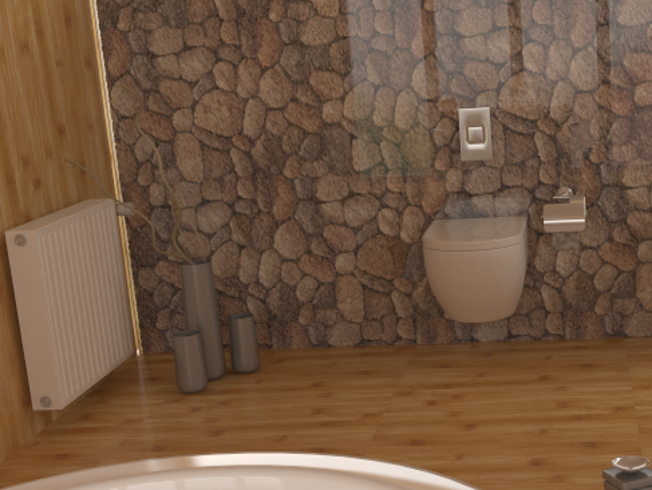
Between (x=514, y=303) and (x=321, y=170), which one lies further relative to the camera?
(x=321, y=170)

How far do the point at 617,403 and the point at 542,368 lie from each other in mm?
500

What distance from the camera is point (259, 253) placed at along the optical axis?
482 cm

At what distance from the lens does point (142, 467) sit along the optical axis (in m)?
1.65

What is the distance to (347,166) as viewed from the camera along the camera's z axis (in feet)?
15.4

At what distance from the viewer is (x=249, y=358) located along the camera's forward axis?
15.0 feet

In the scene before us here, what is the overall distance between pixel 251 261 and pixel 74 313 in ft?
2.98

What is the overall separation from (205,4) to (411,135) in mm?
926

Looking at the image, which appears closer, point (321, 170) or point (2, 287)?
point (2, 287)

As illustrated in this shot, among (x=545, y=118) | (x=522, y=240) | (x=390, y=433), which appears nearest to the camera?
(x=390, y=433)

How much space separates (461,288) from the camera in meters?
4.21

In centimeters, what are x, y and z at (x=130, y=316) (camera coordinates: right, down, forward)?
(-80, 30, 497)

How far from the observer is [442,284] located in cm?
425

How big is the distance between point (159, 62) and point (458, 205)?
1.28m

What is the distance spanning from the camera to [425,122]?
15.1 ft

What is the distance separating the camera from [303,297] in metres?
4.82

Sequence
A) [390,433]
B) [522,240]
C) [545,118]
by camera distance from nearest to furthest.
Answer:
1. [390,433]
2. [522,240]
3. [545,118]

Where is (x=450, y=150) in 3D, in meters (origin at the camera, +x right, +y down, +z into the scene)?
(0.48, -0.36, 4.59)

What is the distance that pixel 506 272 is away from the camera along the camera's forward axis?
4180 mm

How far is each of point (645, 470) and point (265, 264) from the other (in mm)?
2904

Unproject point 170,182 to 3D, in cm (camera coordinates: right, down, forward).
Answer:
(-61, -24, 484)

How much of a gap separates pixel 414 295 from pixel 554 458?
1.43 metres
